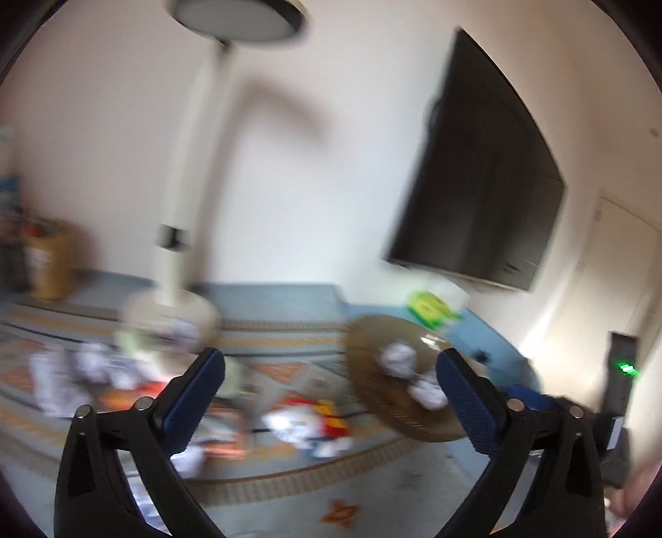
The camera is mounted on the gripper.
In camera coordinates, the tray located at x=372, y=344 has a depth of 42.3 centimetres.
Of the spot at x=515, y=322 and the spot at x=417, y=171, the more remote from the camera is the spot at x=515, y=322.
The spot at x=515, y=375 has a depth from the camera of 45.2 centimetres.
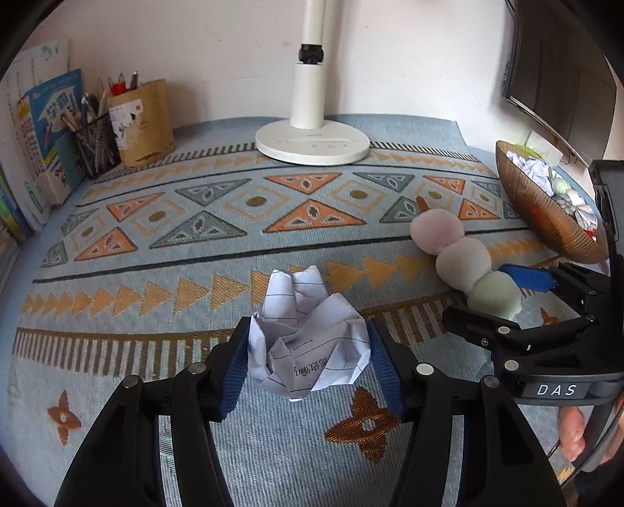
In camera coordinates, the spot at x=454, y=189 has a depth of 26.3 centimetres.
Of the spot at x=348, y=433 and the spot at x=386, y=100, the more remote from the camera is the spot at x=386, y=100.
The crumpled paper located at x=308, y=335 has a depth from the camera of 10.1 centimetres.
